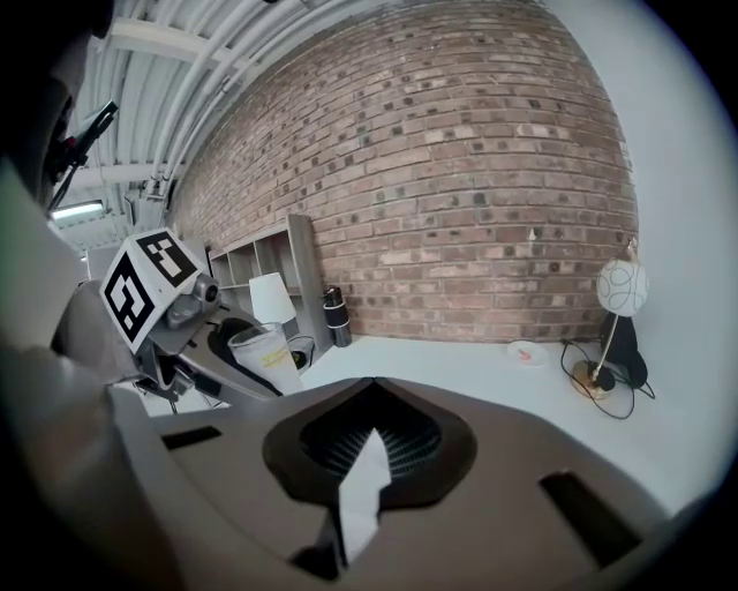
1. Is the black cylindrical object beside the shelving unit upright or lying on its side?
The black cylindrical object is standing upright.
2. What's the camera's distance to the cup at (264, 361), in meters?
0.134
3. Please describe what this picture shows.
A fisheye view from a gripper shows a white table against a brick wall, with lamps, a shelving unit, a small white dish and a second gripper device bearing black-and-white markers that is by a translucent cup.
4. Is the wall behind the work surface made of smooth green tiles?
No, it is made of reddish-brown brick.
